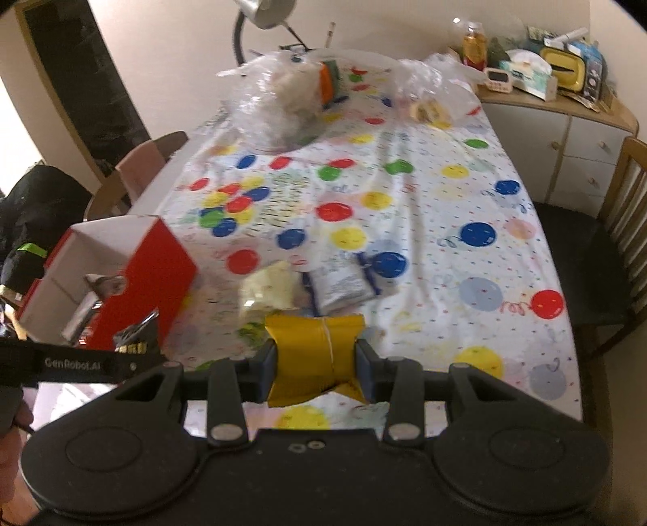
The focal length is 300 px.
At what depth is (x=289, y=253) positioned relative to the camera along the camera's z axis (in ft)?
1.29

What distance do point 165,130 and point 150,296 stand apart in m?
1.13

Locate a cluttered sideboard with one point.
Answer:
(557, 81)

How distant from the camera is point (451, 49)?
0.65 m

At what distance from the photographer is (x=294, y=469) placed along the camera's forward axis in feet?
0.16

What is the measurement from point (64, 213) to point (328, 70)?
175.9 centimetres

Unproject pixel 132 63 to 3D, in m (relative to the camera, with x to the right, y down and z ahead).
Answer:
(-0.766, -0.872, 0.830)

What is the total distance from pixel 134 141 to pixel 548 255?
3567mm

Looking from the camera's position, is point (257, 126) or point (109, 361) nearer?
point (109, 361)

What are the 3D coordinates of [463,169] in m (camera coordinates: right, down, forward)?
(0.238, -0.172, 0.430)

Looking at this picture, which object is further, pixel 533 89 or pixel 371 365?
pixel 533 89

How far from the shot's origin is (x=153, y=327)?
0.21 metres

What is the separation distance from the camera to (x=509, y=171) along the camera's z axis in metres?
0.41

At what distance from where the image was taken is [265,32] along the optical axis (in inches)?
29.64

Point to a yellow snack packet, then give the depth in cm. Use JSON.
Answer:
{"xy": [314, 355], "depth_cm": 13.4}

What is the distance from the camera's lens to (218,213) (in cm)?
48.9

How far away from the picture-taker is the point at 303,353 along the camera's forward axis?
0.13m

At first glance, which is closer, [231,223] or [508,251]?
[508,251]

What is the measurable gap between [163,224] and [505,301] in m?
0.42
